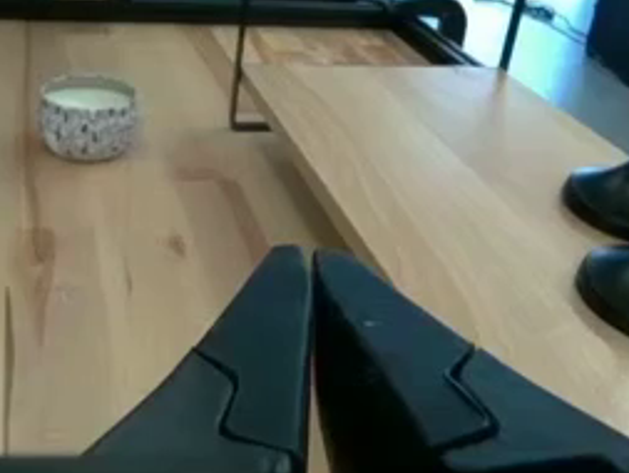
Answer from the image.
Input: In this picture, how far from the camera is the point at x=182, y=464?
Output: 3.6 cm.
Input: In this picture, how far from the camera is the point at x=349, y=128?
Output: 46.3 cm.
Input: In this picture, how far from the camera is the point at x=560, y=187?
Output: 43.3 cm.
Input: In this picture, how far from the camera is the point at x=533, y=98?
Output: 54.7 cm.
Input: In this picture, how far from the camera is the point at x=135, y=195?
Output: 45.3 cm.
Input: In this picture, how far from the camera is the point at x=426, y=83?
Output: 54.4 cm.
